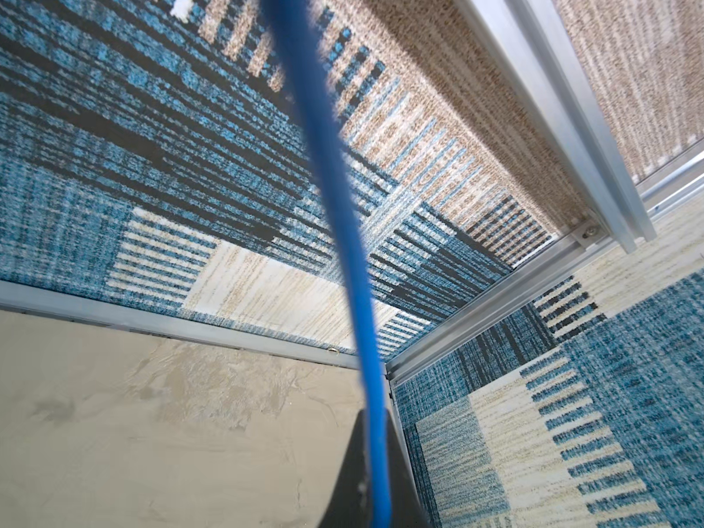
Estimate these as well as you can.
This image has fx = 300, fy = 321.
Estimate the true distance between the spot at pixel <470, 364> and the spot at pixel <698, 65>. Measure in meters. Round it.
Approx. 0.39 meters.
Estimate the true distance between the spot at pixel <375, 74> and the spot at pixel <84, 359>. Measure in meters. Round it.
Approx. 0.32 meters.
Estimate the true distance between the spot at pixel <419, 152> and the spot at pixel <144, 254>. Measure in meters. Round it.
Approx. 0.27 meters.
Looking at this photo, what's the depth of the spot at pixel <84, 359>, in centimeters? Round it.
Approx. 27 centimeters.
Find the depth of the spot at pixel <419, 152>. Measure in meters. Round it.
Approx. 0.26 meters.
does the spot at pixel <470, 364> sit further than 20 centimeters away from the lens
Yes.
